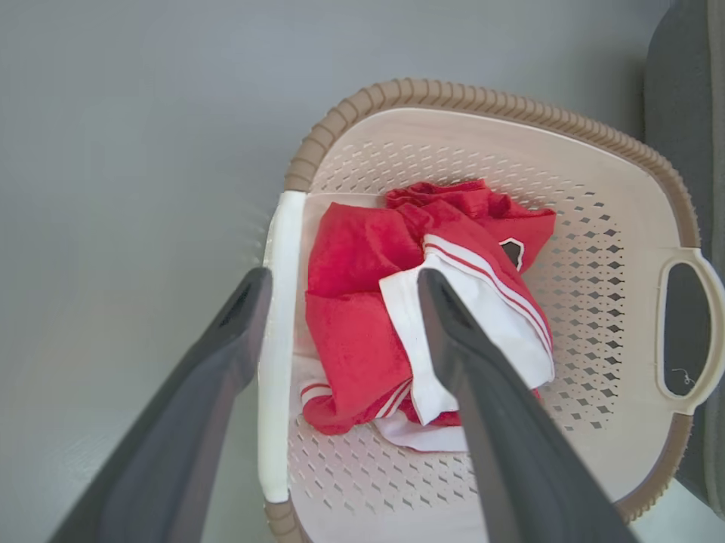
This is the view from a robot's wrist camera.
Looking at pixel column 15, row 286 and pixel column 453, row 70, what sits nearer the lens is pixel column 15, row 286.
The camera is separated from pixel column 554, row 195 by 27.7 centimeters.
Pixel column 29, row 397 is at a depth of 20.8 centimeters.
